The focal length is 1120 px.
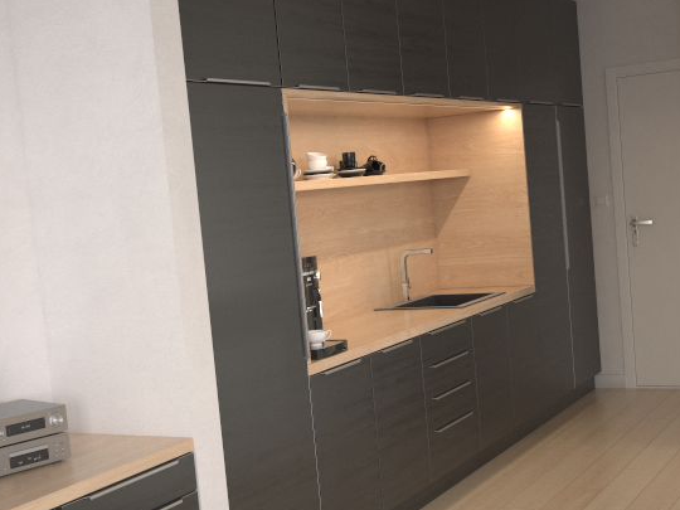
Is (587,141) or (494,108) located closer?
(494,108)

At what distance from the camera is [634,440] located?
20.0 ft

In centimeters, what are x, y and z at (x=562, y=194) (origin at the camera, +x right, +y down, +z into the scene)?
(138, -37, 701)

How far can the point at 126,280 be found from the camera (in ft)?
12.0

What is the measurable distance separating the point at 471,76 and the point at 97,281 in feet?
9.05

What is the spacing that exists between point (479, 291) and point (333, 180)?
1606 mm

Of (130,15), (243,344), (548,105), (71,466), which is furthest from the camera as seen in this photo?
(548,105)

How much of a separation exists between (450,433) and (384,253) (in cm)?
121

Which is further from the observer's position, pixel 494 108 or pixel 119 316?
pixel 494 108

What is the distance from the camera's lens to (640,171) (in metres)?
7.37

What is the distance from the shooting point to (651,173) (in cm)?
734

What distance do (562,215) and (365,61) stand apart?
264 cm

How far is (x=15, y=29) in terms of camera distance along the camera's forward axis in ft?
12.4

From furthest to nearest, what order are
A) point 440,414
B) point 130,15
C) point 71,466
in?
point 440,414
point 130,15
point 71,466

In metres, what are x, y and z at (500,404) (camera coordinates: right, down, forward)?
(0.86, 0.80, 5.95)

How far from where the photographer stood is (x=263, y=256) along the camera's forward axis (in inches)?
158

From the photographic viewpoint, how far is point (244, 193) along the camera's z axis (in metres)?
3.92

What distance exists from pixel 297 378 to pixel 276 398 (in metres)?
0.17

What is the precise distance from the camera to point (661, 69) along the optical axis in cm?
724

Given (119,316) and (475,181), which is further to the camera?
(475,181)

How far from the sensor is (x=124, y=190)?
3624 millimetres

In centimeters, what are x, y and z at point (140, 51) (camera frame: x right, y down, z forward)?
(-63, -64, 354)

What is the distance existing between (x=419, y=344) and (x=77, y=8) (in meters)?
2.27
